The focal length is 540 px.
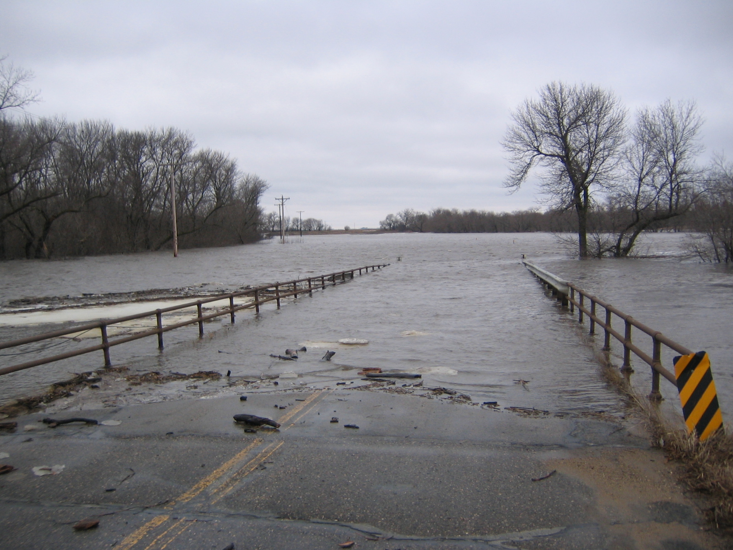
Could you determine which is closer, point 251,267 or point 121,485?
point 121,485

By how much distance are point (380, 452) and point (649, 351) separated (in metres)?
7.95

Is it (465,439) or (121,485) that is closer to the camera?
(121,485)

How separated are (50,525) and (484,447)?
140 inches

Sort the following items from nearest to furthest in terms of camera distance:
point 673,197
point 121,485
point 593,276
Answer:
point 121,485 → point 593,276 → point 673,197

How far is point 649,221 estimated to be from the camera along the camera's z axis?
140 feet

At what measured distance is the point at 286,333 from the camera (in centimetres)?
1279

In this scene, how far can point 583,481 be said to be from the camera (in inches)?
167

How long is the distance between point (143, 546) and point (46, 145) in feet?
190

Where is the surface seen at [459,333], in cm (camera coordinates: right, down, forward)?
(218, 137, 1265)

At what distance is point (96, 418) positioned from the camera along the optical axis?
6266mm

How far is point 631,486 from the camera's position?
414 cm

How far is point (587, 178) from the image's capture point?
1661 inches

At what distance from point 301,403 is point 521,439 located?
9.07 ft

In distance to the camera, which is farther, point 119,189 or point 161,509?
point 119,189

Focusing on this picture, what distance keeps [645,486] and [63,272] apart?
145 ft

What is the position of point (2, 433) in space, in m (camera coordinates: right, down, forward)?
(-3.89, 1.70, 5.76)

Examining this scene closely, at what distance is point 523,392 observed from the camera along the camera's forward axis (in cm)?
744

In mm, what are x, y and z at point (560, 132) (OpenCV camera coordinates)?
(15462, -11363, 42938)

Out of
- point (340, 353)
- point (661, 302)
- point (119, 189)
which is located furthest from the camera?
point (119, 189)

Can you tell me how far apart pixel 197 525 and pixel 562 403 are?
15.7 feet

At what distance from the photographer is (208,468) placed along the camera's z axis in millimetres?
4637

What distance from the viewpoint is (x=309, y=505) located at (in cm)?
394
